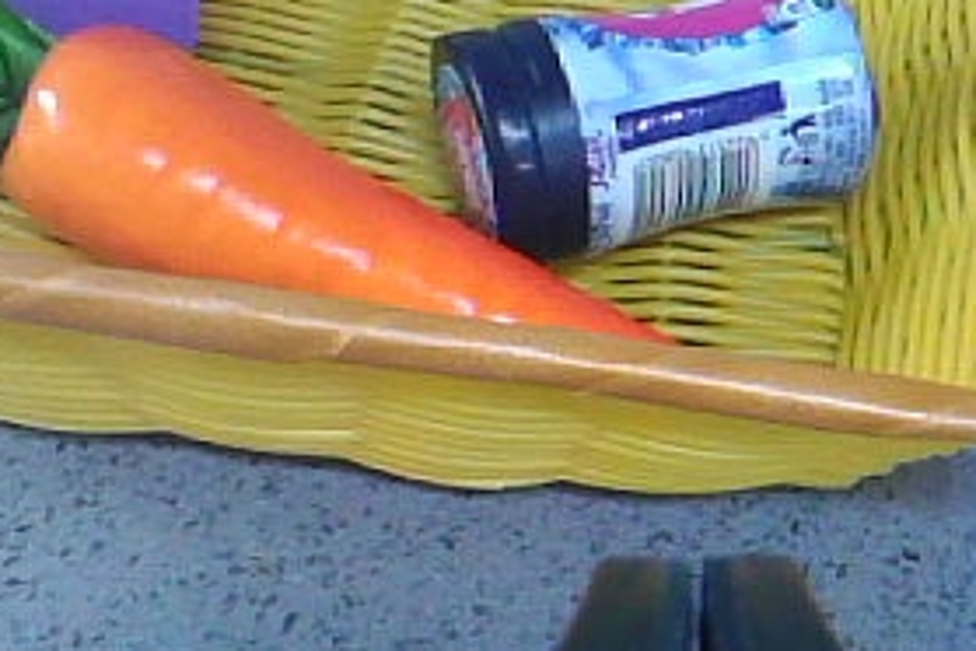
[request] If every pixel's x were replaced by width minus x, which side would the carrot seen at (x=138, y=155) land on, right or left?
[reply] right
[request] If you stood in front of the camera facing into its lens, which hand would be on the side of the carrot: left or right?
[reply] right
